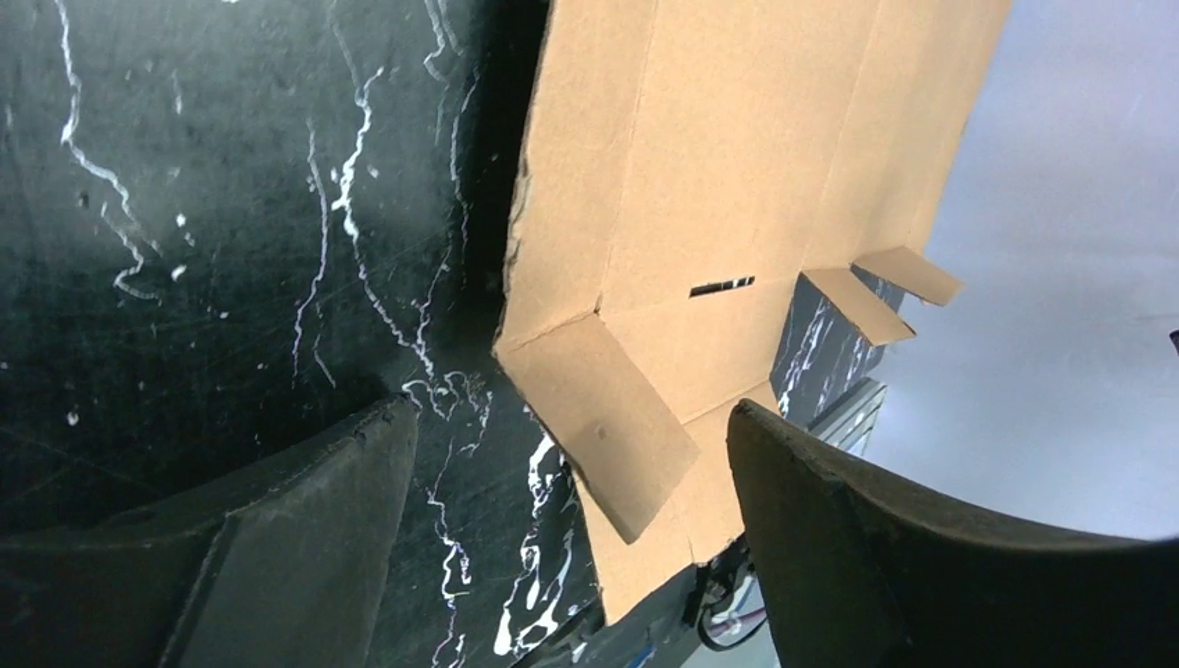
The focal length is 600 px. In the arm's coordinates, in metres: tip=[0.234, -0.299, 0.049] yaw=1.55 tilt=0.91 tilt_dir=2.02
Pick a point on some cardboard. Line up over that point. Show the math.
Cardboard: pixel (747, 124)
Going straight down, the gripper lands at: (546, 399)
Error right in the image ≈ 0.138 m
Error up in the image ≈ 0.047 m
Image right, in the arm's axes = (cos(yaw), sin(yaw)) = (cos(1.55), sin(1.55)) = (0.021, 1.000)
Image up, in the arm's axes = (-sin(yaw), cos(yaw)) = (-1.000, 0.021)
Move = error right × image right + error up × image up = 0.138 × (0.021, 1.000) + 0.047 × (-1.000, 0.021) = (-0.044, 0.139) m
Goal = tip + move = (0.234, -0.299) + (-0.044, 0.139) = (0.190, -0.160) m
Distance to move = √((-0.044)² + 0.139²) = 0.146 m
Already lined up (within 0.02 m)? 0.146 ≥ 0.02, so no
